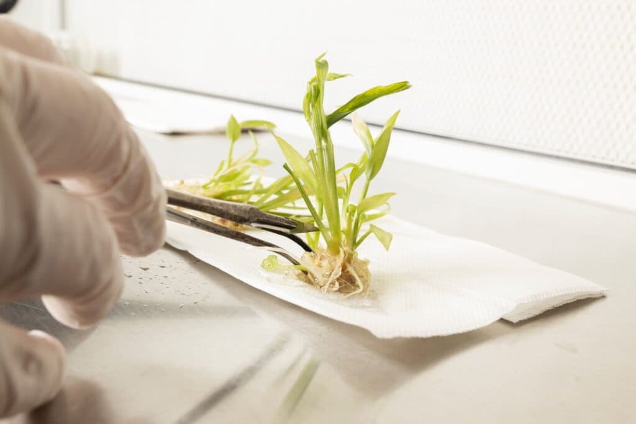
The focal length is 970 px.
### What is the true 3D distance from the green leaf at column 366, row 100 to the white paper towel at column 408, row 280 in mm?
About 70 mm

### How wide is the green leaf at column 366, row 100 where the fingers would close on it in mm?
About 5 mm

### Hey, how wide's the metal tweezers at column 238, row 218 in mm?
About 13 mm

